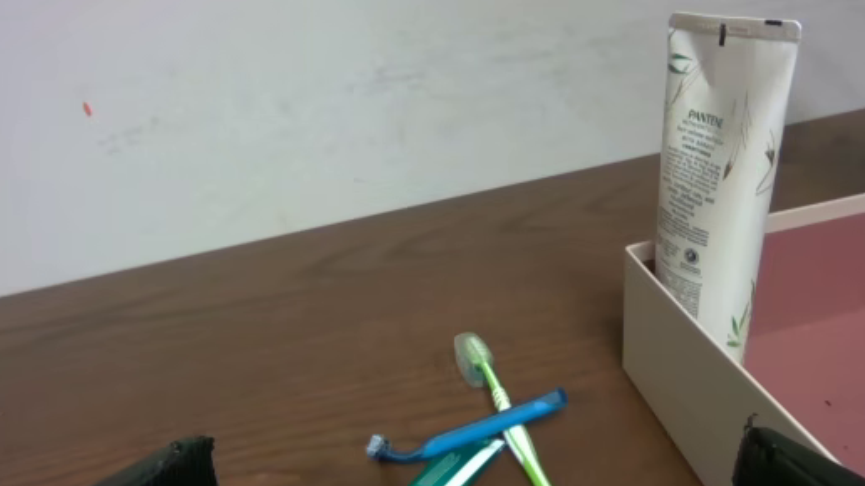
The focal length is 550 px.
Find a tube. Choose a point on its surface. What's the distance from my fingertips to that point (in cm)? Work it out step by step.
Where the fingertips would meet: pixel (460, 460), depth ~ 9.5 cm
Tube: pixel (731, 51), depth ~ 22.2 cm
Ahead = object depth - fingertip depth = 22.2 - 9.5 = 12.7 cm
Right of the fingertips ~ 11.0 cm
Down from the fingertips ~ -12.3 cm
Total distance = sqrt(ahead**2 + right**2 + down**2) = sqrt(12.7**2 + 11.0**2 + (-12.3)**2) = 20.8 cm
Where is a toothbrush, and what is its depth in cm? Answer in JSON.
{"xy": [470, 349], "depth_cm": 36.9}
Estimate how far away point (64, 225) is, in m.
0.56
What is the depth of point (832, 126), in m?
0.68
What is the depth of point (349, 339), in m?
0.43
